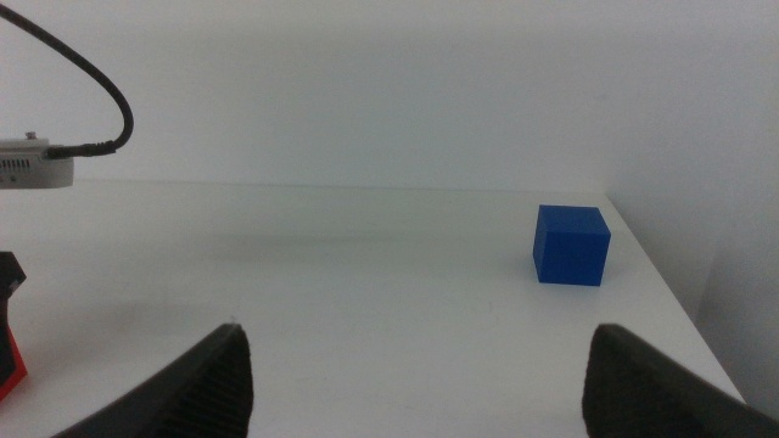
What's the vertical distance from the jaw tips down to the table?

0.18 metres

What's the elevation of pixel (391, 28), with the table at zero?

0.18 metres

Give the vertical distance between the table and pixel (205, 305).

0.00 metres

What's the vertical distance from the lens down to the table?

0.26 metres

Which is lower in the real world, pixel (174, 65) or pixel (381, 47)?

Pixel (174, 65)

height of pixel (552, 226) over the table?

0.05 metres

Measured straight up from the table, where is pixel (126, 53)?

0.15 metres

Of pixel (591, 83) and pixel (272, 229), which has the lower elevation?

Pixel (272, 229)

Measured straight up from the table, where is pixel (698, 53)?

0.17 metres

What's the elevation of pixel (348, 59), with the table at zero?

0.15 metres

